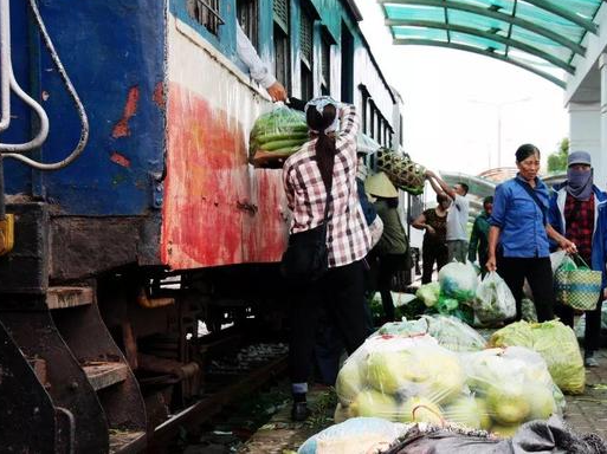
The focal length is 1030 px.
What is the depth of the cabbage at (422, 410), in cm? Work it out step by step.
Edges: (399, 412), (443, 414)
Physical span ≈ 18.9 cm
Span in pixels = sqrt((443 - 399)^2 + (414 - 412)^2) = 44 px
Depth = focal length * physical span / span in pixels = 1030 * 18.9 / 44 = 442.4 cm
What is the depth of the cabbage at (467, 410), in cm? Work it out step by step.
Edges: (444, 414), (488, 414)
Physical span ≈ 19.7 cm
Span in pixels = 488 - 444 = 44 px
Depth = focal length * physical span / span in pixels = 1030 * 19.7 / 44 = 461.2 cm
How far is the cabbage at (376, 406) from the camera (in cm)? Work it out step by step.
Edges: (350, 403), (397, 408)
Physical span ≈ 21.1 cm
Span in pixels = sqrt((397 - 350)^2 + (408 - 403)^2) = 47 px
Depth = focal length * physical span / span in pixels = 1030 * 21.1 / 47 = 462.4 cm
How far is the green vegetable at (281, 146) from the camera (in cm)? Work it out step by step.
Edges: (259, 145), (301, 144)
Physical span ≈ 24.8 cm
Span in pixels = sqrt((301 - 259)^2 + (145 - 144)^2) = 42 px
Depth = focal length * physical span / span in pixels = 1030 * 24.8 / 42 = 608.2 cm
